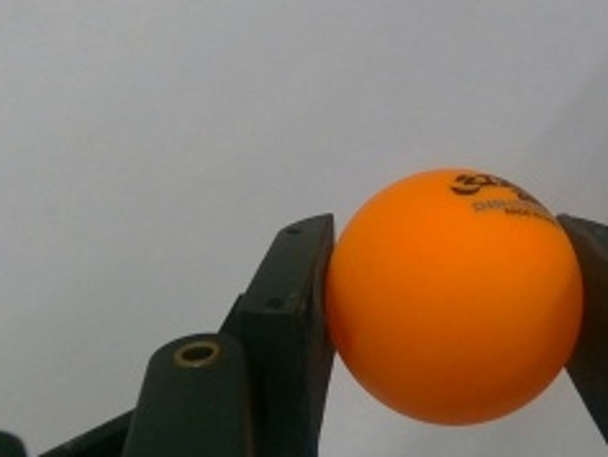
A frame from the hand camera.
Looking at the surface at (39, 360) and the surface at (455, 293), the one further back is the surface at (39, 360).
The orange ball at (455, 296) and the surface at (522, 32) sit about 0.295 m from each other.
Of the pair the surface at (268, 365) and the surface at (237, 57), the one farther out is the surface at (237, 57).
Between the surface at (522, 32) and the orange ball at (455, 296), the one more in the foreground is the orange ball at (455, 296).
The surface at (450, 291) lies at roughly 0.076 m from the camera.
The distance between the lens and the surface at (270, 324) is 0.075 m.
